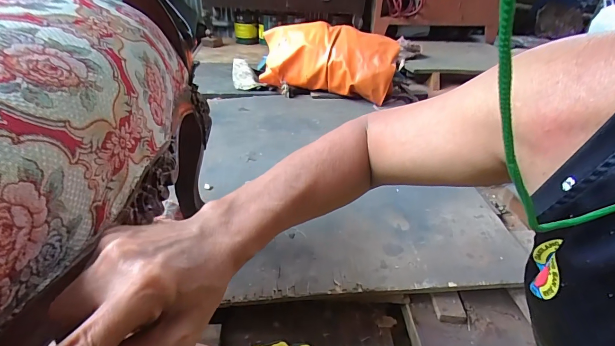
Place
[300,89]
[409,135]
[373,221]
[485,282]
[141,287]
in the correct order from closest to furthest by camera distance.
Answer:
[141,287], [409,135], [485,282], [373,221], [300,89]

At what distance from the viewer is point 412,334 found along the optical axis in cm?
62.5

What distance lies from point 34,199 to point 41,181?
0.040ft

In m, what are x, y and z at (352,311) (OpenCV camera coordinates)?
(0.083, 0.257, 0.651)

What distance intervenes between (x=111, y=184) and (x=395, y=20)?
106.17 inches

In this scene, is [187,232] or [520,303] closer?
[187,232]

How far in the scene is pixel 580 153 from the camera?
0.22 meters

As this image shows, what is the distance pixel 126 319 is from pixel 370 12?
9.118ft

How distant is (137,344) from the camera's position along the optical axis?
0.667 feet

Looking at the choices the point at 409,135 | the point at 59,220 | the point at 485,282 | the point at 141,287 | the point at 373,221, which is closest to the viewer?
the point at 141,287

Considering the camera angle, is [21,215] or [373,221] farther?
[373,221]

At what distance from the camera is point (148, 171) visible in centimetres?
35.5

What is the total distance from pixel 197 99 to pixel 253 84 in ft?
3.01

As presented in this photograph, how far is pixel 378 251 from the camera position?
2.353 feet

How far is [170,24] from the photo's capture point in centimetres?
56.5

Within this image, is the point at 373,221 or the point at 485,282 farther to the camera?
the point at 373,221

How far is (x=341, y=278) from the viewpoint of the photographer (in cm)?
65.8

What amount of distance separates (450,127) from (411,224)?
20.68 inches

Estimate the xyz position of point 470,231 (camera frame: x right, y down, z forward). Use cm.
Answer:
(35.5, 12.9, 76.7)

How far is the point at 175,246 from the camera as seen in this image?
0.23 meters

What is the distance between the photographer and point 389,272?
66.9 cm

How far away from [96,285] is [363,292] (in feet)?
1.67

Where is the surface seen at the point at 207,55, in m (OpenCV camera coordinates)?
(-0.709, -0.837, 2.487)
